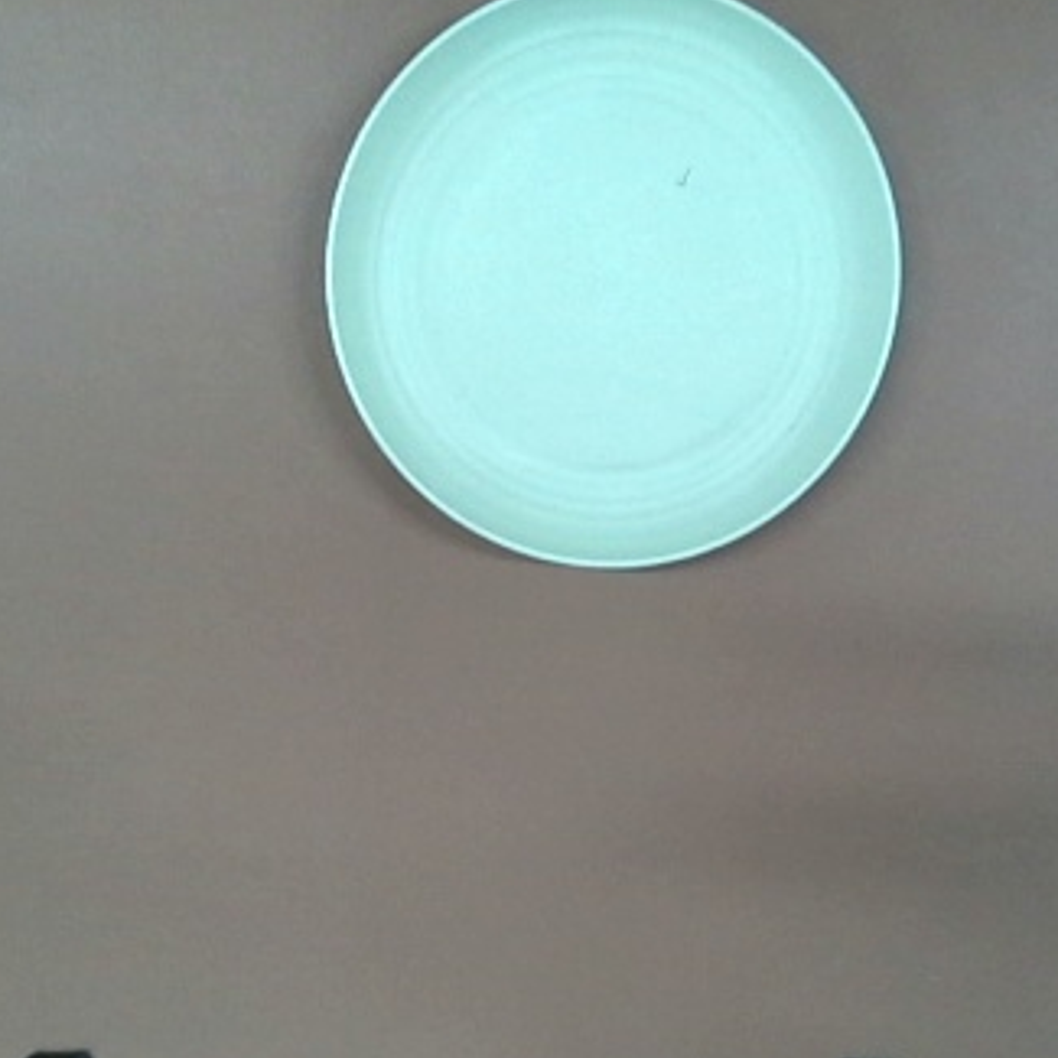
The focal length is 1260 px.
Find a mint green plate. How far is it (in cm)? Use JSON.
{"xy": [613, 232], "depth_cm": 50.7}
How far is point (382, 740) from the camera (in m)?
0.564
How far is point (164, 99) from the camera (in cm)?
49.8
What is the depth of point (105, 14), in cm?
49.0
